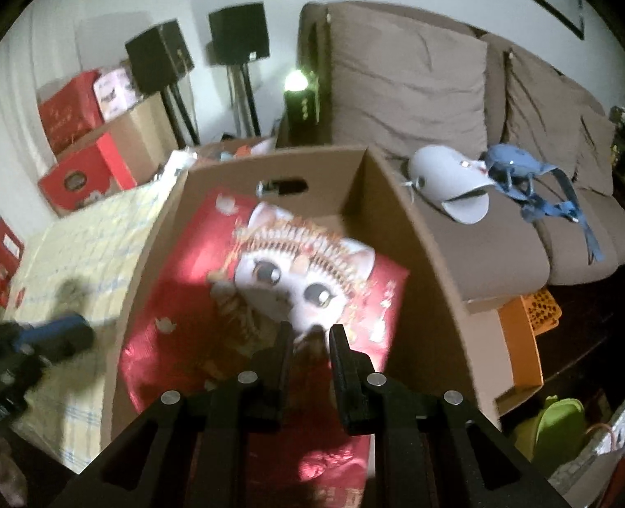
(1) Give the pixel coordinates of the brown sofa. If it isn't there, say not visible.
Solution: 459,126
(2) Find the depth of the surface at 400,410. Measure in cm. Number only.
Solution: 5.9
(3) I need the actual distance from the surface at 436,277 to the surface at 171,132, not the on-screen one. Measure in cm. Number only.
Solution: 100.7
